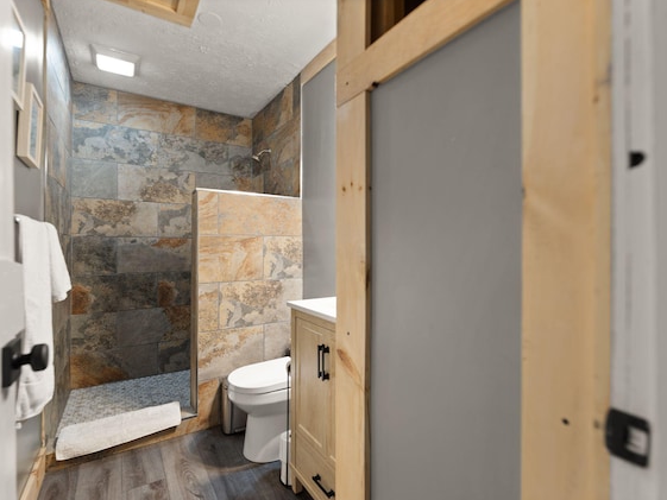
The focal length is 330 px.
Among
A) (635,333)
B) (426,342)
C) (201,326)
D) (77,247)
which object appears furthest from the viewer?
(77,247)

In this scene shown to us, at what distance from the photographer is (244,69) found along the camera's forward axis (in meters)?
2.47

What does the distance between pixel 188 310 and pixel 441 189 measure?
2.95m

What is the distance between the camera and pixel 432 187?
0.70 meters

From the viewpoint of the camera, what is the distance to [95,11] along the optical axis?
186cm

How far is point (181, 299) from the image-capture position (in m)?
3.04

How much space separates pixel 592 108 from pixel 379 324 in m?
0.60

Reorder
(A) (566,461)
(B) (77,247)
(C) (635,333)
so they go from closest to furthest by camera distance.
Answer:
(C) (635,333) < (A) (566,461) < (B) (77,247)

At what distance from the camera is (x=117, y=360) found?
2.77 metres

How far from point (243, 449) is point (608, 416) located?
210 cm

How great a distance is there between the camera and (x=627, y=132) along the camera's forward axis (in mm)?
354

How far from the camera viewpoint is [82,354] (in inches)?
104

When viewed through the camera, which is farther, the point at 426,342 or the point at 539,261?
the point at 426,342

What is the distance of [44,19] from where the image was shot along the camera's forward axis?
1741 mm

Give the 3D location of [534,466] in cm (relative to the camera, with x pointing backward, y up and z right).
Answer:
(-48, -31, 29)

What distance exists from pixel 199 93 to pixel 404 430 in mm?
3004

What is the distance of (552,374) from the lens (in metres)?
0.45

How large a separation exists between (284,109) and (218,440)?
8.27ft

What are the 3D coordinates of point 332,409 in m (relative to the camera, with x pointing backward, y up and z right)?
(-1.34, -0.64, -0.01)

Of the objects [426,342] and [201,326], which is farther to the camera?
[201,326]

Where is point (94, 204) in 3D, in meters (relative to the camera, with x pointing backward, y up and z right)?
(-2.71, 0.37, -1.98)

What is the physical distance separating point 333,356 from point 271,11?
1.90 meters

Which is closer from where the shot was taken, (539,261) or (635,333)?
(635,333)
